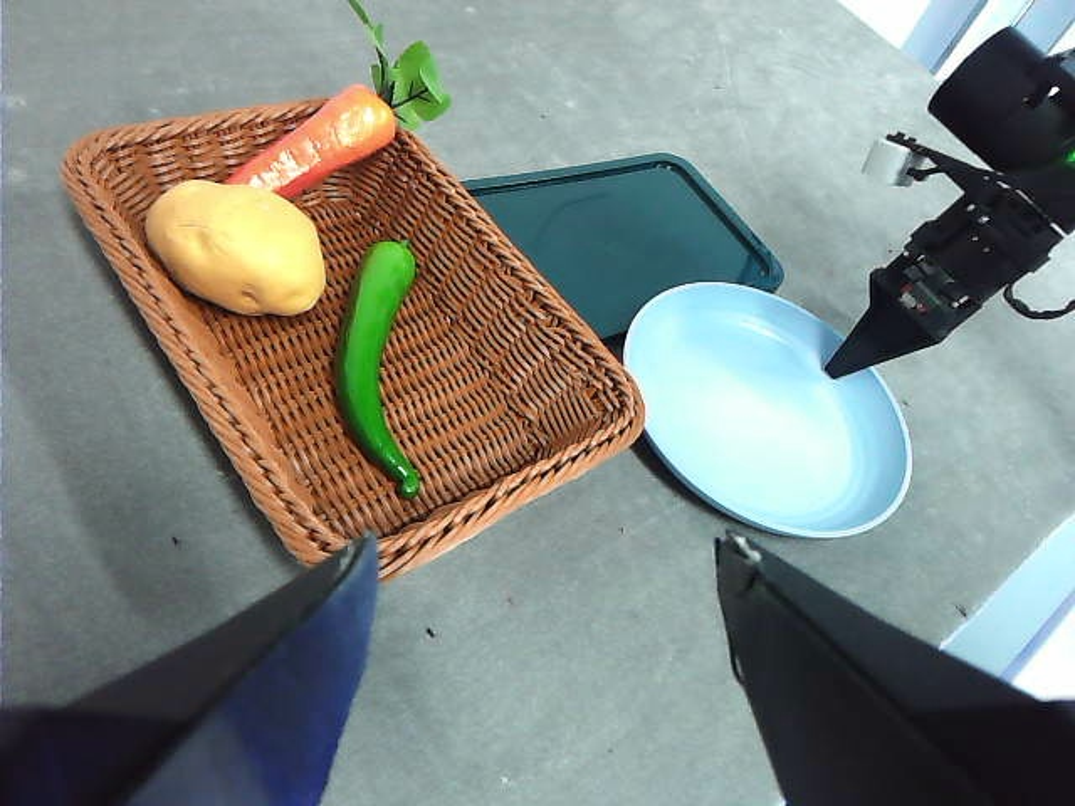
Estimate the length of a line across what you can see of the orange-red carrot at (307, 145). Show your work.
Actual span ~ 3.2 cm
Edge pixels: (296, 127), (327, 175)
Apparent span = sqrt((327 - 296)**2 + (175 - 127)**2) = 57 px
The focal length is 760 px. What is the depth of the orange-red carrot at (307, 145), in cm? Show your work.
Depth = focal length * actual span / apparent span = 760 * 3.2 / 57 = 42.7 cm
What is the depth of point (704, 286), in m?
0.529
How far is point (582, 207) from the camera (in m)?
0.585
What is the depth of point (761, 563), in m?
0.114
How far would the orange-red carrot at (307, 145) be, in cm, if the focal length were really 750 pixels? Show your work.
Depth = focal length * actual span / apparent span = 750 * 3.2 / 57 = 42.1 cm
